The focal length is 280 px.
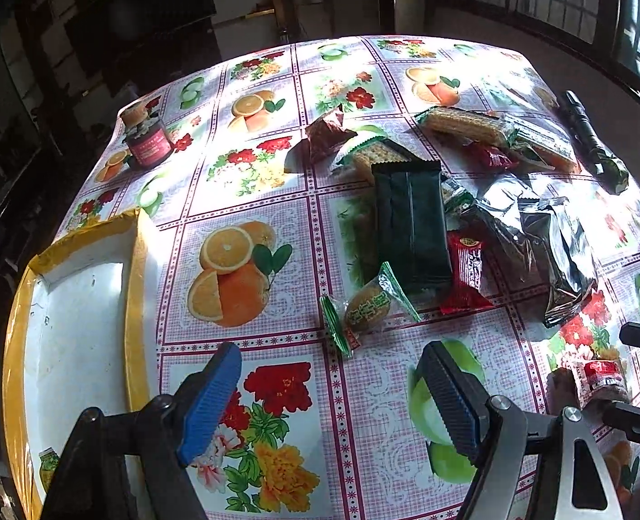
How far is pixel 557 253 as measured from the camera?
13.0 centimetres

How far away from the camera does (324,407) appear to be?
0.138m

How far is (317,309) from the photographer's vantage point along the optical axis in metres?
0.172

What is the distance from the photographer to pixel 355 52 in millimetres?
348

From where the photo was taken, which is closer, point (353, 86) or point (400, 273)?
point (400, 273)

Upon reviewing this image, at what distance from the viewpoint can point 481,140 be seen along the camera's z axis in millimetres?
228

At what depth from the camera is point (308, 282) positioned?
0.603 feet

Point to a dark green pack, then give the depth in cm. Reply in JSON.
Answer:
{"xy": [413, 228], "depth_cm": 17.0}

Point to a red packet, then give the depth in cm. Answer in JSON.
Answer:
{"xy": [467, 272], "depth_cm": 15.4}

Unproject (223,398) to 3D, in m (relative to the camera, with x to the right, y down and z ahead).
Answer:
(-0.036, 0.051, 0.090)

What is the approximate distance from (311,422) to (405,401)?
5.3 centimetres

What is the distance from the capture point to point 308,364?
0.153m

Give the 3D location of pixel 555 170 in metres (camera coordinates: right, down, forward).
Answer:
(0.271, -0.109, 0.223)

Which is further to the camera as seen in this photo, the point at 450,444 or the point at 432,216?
the point at 432,216

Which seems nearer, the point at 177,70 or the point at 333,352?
the point at 333,352

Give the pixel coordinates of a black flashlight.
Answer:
[585, 131]

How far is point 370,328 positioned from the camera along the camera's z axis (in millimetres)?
152

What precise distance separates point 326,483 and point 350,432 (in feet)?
0.107

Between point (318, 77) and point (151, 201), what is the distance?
27.2 cm

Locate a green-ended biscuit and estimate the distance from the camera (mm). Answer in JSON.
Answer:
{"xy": [368, 312], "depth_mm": 145}

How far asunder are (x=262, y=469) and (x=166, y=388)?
0.271ft
